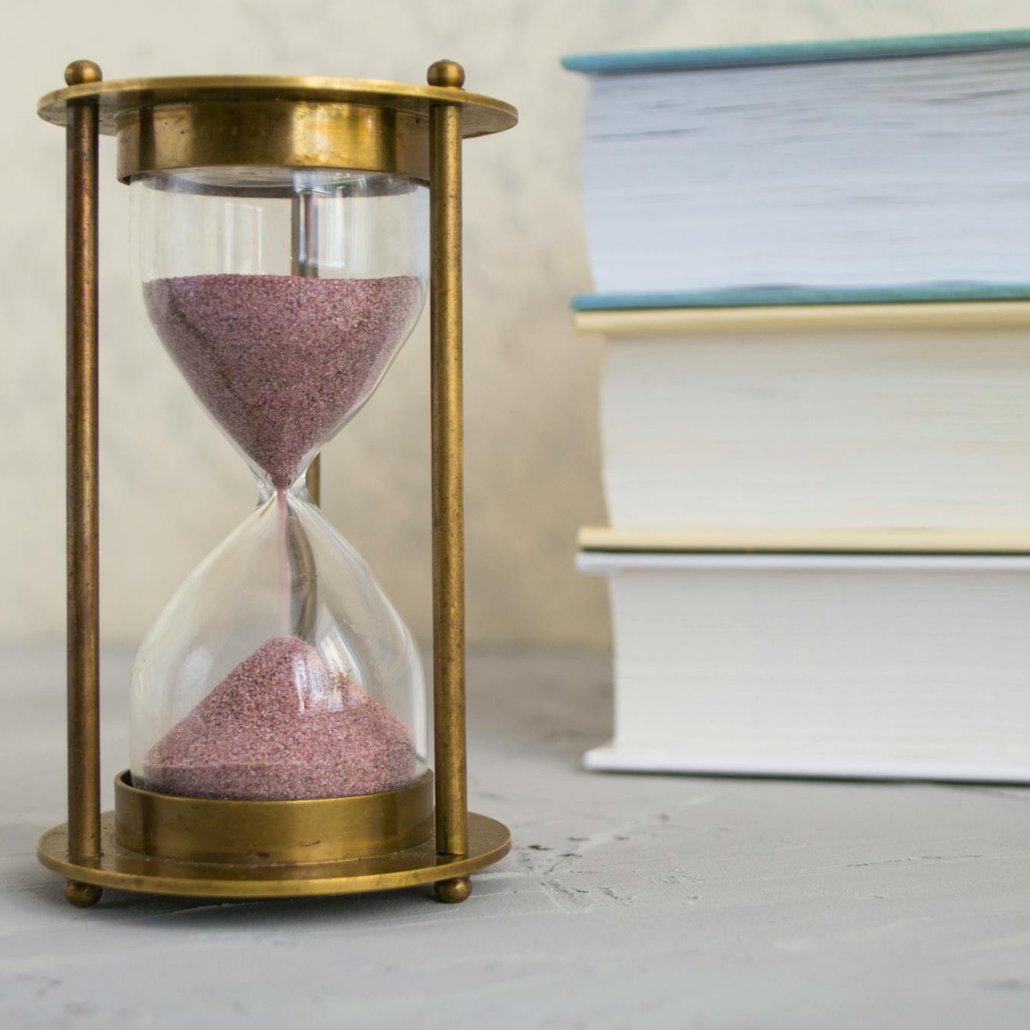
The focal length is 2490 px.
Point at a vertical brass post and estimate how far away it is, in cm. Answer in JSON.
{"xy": [82, 477], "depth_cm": 42.9}
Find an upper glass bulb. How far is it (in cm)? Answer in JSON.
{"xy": [281, 296], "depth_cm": 42.5}
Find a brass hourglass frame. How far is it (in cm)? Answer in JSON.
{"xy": [325, 823], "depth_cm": 43.3}
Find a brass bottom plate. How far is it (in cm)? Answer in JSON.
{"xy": [271, 878], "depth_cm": 41.9}
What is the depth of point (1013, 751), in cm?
55.8
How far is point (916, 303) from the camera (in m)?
0.543
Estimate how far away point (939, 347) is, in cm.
55.4
